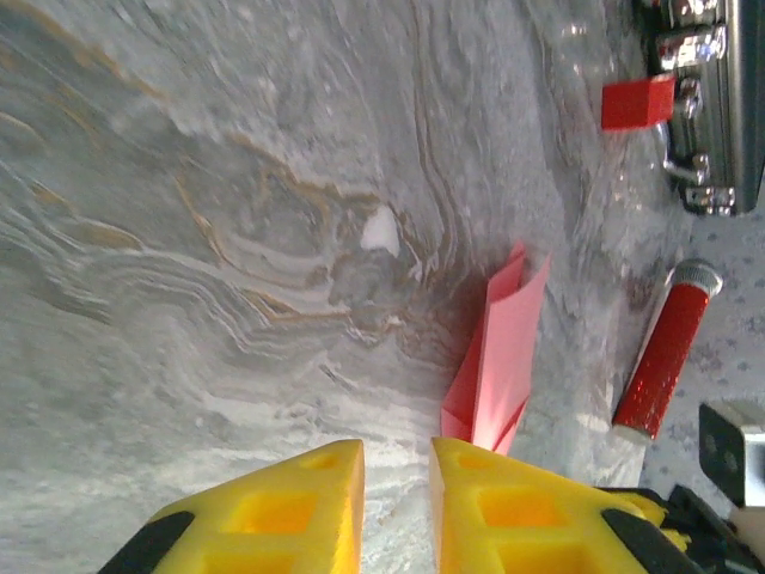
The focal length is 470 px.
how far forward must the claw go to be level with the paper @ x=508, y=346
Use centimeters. About 14.1 cm, forward only.
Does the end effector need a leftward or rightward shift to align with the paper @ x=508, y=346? Right, as far as I can tell.
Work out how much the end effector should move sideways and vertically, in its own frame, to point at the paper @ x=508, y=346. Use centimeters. It's 6.0 cm right and 6.2 cm down.
